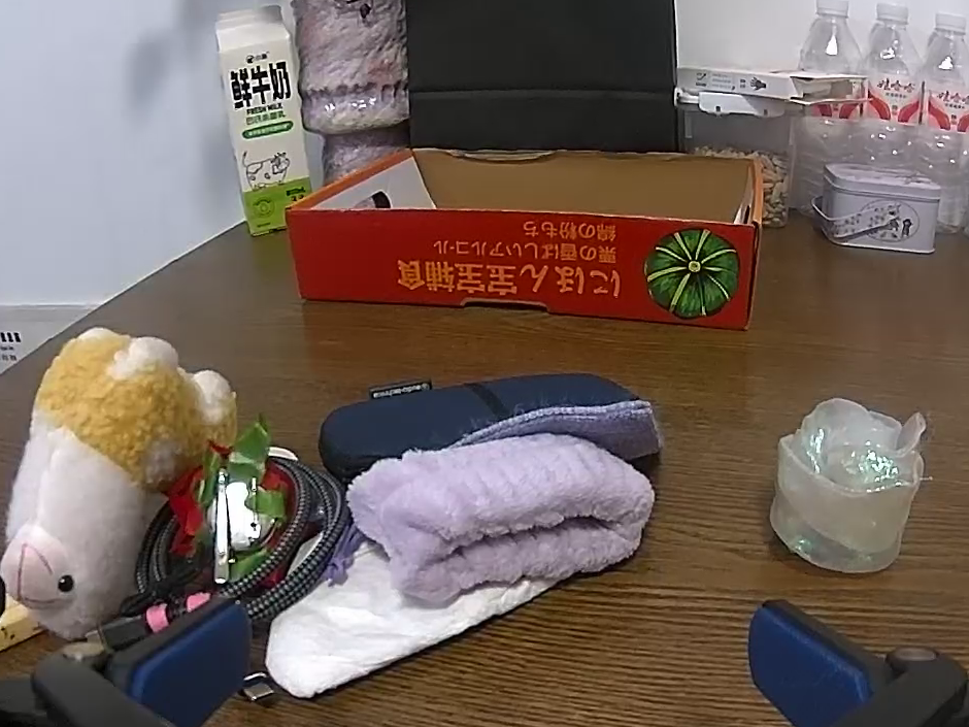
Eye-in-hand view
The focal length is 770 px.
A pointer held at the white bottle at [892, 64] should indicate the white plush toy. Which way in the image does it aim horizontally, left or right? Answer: left
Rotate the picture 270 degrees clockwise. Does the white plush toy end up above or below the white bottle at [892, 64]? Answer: below
